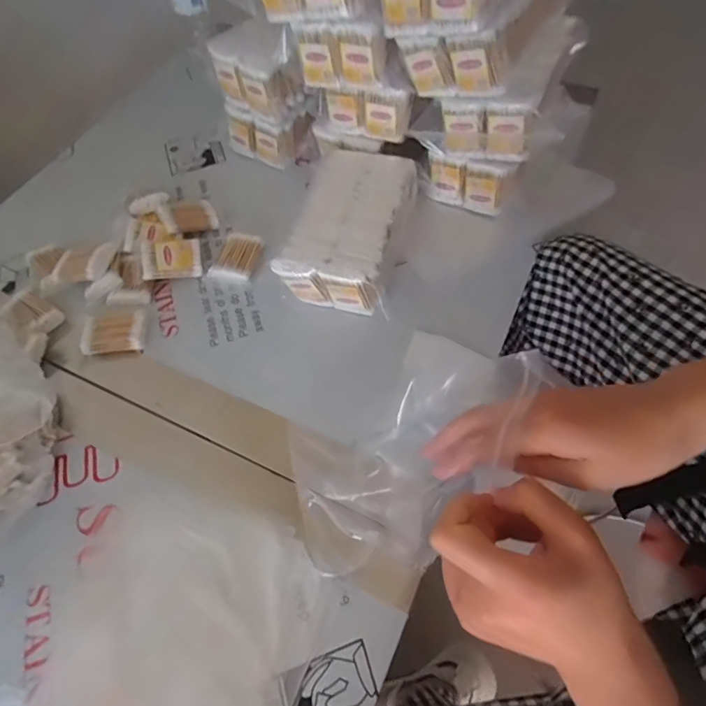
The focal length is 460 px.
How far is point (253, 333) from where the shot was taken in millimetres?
573

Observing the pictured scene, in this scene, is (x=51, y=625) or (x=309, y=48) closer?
(x=51, y=625)

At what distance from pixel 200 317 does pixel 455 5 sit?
1.415 feet

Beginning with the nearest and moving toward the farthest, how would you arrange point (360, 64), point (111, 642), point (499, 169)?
point (111, 642) → point (360, 64) → point (499, 169)

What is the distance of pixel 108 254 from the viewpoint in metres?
0.620

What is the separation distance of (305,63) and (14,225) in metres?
0.497

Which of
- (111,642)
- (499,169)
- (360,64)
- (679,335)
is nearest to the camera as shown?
(111,642)

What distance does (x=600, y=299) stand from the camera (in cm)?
52.1

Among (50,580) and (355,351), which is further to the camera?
(355,351)

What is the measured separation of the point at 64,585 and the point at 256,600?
0.184 meters

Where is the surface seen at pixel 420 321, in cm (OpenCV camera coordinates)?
(8.2, -3.9, 55.9)

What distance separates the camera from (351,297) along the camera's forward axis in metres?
0.534

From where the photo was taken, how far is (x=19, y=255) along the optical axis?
0.666m

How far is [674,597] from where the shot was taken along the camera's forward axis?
0.424 meters

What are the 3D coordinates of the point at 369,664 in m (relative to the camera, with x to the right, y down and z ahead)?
(0.014, 0.263, 0.389)

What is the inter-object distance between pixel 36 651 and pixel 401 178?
0.615 metres

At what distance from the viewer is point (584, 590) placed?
0.228 metres

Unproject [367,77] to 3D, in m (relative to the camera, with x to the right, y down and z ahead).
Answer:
(0.017, -0.318, 0.532)

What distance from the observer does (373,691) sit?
380mm

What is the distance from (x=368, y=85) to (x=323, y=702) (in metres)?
0.624

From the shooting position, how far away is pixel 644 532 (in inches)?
18.00

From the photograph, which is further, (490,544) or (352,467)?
(352,467)

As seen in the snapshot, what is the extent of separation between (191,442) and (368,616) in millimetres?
247
